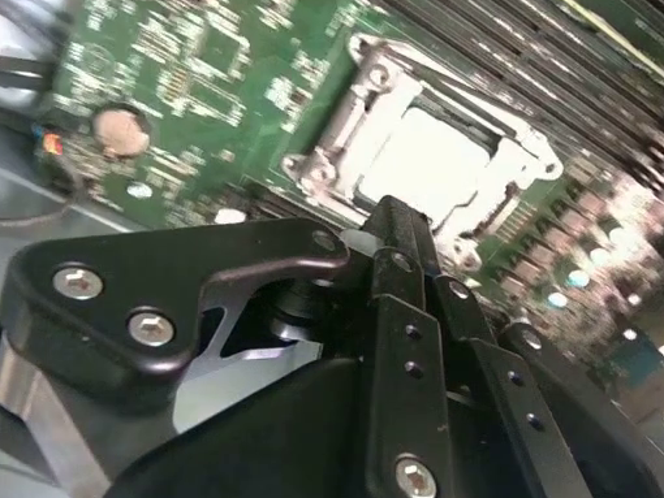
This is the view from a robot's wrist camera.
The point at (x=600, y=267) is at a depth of 24.1 cm.
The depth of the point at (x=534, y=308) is 25.6 cm.
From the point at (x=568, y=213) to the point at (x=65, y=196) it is 22.2 cm.
